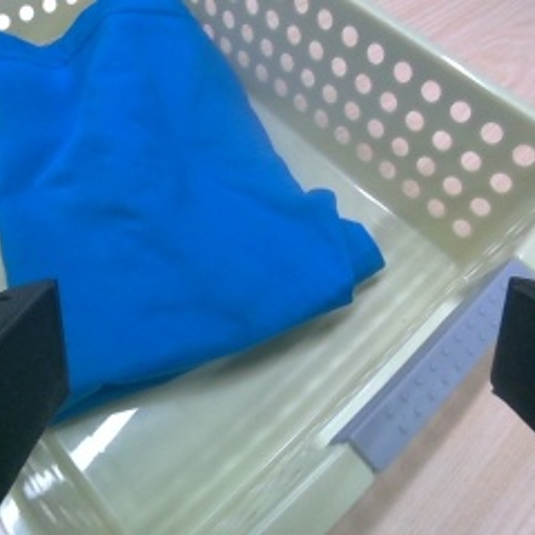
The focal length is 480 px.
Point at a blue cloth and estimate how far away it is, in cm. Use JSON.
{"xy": [154, 210], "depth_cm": 20.7}
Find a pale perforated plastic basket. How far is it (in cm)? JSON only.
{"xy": [467, 181], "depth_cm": 21.0}
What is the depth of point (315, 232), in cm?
21.2
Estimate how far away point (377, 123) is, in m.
0.229
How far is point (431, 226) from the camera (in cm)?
23.7
